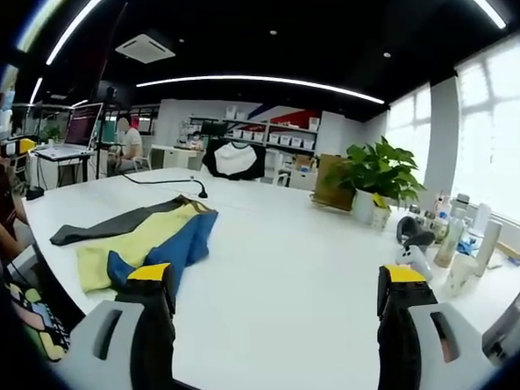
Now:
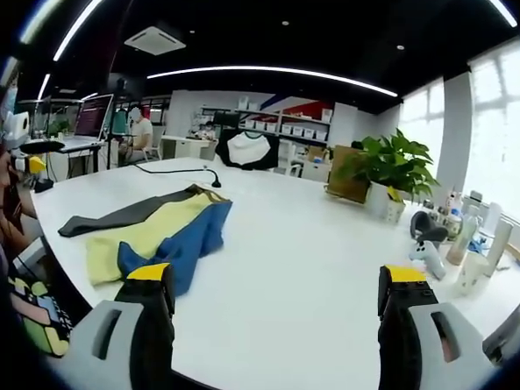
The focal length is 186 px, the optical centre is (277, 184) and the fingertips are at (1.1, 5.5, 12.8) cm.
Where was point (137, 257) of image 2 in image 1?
[126, 266]
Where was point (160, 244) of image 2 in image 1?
[147, 254]
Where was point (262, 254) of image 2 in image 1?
[248, 263]
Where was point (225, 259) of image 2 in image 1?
[213, 268]
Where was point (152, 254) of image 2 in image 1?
[140, 263]
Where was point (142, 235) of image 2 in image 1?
[130, 244]
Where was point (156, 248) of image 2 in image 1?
[144, 257]
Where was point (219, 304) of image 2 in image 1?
[207, 311]
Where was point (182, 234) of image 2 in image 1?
[169, 244]
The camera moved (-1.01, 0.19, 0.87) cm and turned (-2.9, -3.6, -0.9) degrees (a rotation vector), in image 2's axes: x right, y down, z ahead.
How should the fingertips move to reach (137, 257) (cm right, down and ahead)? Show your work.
Match in image 1: (126, 266)
Lens distortion: too large to triangulate
Depth ≈ 19.0 cm
Right of the camera ≈ -19.5 cm
Down from the camera ≈ 10.2 cm
From the fingertips = (right, down, depth) − fingertips = (-19.5, 10.2, 19.0) − (1.1, 5.5, 12.8) = (-20.6, 4.7, 6.2) cm
Is that point where the fingertips would close? no
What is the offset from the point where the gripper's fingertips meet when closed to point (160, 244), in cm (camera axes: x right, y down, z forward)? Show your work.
Match in image 1: (147, 254)
Lens distortion: too large to triangulate
Depth ≈ 24.1 cm
Right of the camera ≈ -18.6 cm
Down from the camera ≈ 9.7 cm
From the fingertips = (right, down, depth) − fingertips = (-18.6, 9.7, 24.1) − (1.1, 5.5, 12.8) = (-19.7, 4.2, 11.3) cm
Is that point where the fingertips would close? no
